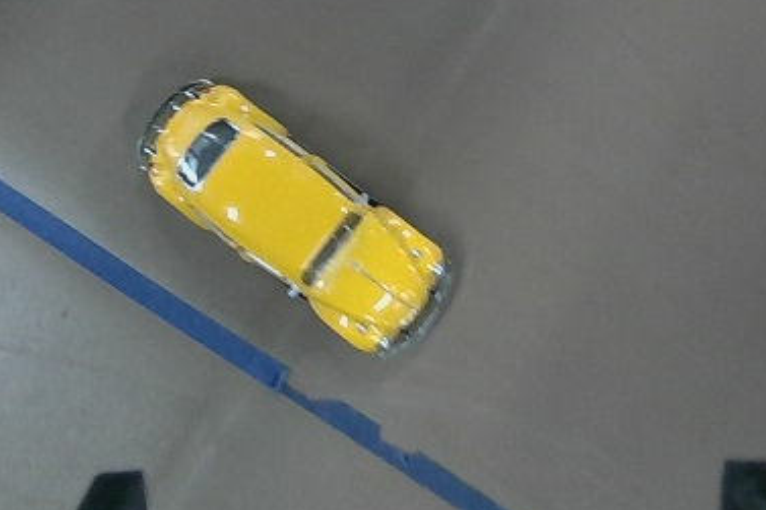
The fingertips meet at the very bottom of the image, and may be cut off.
Please estimate the fingertips' distance from the car near 220,159. Answer in inches. Answer in JSON. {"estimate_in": 7.3}
